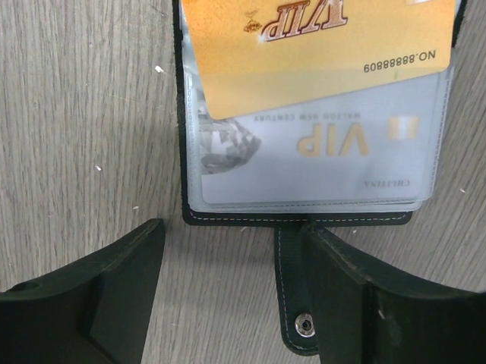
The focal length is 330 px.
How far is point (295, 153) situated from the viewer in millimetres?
122

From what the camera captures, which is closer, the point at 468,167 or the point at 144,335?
the point at 144,335

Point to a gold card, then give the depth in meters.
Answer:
[313,53], 0.110 meters

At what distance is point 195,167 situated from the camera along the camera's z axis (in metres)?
0.123

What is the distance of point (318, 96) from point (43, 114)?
107 millimetres

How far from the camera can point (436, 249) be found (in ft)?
0.531

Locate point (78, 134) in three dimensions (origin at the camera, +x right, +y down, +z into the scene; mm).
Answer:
(-67, -19, 132)

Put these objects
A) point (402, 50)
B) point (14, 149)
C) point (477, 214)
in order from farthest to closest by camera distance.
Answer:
1. point (477, 214)
2. point (14, 149)
3. point (402, 50)

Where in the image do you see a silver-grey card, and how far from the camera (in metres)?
(313, 159), 0.123 metres

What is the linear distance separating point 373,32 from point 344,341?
9.6 cm

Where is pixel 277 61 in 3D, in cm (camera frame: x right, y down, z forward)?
(1.1, -4.0, 11.0)

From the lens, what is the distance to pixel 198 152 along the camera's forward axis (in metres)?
0.121

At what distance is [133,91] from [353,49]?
0.267ft

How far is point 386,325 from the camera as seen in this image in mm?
65

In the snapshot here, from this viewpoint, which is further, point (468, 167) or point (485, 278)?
point (485, 278)

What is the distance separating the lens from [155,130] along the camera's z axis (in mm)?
133

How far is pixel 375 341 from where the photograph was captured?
0.230ft

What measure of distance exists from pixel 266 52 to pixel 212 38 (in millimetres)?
18

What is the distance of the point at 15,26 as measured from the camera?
0.381 feet
